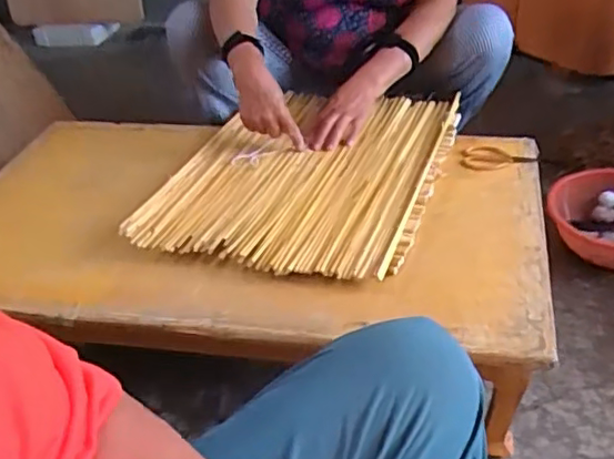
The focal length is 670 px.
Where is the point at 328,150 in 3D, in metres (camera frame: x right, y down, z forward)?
(0.038, -0.140, 1.204)

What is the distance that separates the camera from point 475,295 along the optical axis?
878 millimetres

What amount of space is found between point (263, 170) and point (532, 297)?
51.2 cm

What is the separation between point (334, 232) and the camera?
3.240 feet

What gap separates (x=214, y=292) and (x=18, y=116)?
1.365 m

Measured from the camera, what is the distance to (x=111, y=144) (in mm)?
1398

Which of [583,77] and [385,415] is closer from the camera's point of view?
[385,415]

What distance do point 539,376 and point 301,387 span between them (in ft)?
2.317

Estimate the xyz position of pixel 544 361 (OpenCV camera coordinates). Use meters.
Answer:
(0.283, 0.158, 0.786)

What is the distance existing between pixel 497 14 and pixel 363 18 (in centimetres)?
26.6

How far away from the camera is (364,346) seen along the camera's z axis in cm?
51.5

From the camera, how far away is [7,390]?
0.924 ft

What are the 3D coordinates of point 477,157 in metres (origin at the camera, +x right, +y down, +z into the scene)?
(0.299, -0.124, 1.174)

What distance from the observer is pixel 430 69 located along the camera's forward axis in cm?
130.0

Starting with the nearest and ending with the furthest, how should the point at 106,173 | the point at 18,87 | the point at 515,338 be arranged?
the point at 515,338 → the point at 106,173 → the point at 18,87

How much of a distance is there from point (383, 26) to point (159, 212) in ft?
2.032

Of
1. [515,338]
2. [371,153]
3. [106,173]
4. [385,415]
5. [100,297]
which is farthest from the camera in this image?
[106,173]

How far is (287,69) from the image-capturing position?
1479 millimetres

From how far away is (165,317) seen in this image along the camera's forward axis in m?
0.924

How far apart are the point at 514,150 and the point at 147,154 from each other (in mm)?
708

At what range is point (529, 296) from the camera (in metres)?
0.871

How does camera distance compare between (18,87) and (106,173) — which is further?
(18,87)

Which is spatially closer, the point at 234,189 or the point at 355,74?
the point at 234,189
